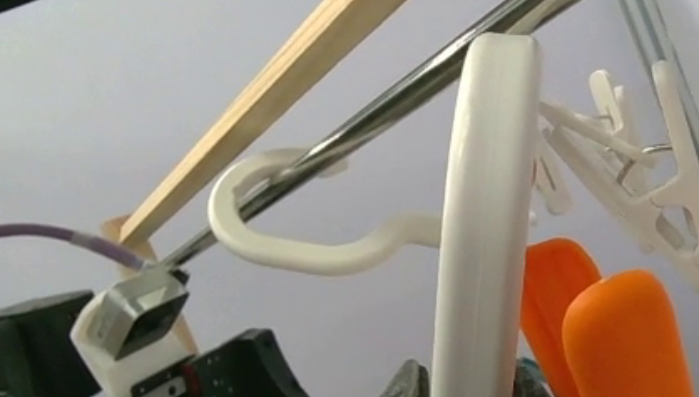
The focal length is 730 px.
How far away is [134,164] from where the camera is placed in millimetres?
879

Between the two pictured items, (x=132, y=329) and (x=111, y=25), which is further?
(x=111, y=25)

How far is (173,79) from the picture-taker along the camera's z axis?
2.886ft

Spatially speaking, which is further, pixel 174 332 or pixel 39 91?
pixel 39 91

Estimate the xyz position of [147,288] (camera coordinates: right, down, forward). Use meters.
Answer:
(-0.106, 0.050, 0.416)

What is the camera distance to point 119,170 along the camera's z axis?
2.888 ft

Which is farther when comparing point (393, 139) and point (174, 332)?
point (393, 139)

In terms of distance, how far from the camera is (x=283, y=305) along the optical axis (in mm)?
884

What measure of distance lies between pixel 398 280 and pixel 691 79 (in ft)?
1.38

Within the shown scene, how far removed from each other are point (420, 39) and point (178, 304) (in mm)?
541

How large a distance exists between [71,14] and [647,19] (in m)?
0.65

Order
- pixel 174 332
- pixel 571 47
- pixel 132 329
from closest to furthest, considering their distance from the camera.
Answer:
pixel 132 329
pixel 174 332
pixel 571 47

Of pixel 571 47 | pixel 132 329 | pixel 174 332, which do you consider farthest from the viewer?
pixel 571 47

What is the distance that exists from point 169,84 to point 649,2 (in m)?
0.56

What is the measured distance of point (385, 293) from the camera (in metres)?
0.87

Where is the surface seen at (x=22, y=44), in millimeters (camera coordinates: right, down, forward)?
(-349, -164, 896)

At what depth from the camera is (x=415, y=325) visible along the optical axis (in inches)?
34.21

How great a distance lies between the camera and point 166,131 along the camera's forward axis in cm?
87.7

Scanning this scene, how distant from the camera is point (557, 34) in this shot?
86.0 centimetres

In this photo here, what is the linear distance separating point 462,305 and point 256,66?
792 millimetres

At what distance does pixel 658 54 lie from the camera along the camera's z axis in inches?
32.75

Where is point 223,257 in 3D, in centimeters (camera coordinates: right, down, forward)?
(-14.2, 7.0, 88.7)

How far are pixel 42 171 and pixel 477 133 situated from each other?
2.811ft
